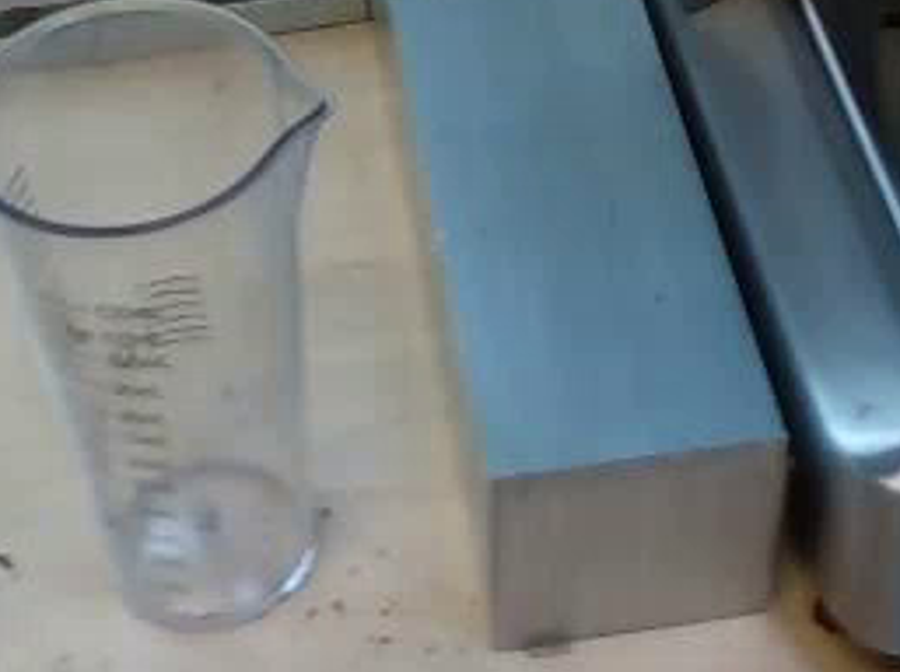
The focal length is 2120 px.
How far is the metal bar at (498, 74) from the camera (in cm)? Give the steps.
Physical size ≈ 5.0 cm
Opposite edges: (405, 92), (656, 45)
Apparent size = √((656 − 405)² + (92 − 45)²) = 255 px
Depth = focal length × physical size / apparent size = 2120 × 5.0 / 255 = 41.6 cm
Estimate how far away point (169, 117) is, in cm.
35.1
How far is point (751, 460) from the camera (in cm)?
35.8
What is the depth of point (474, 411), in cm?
36.4
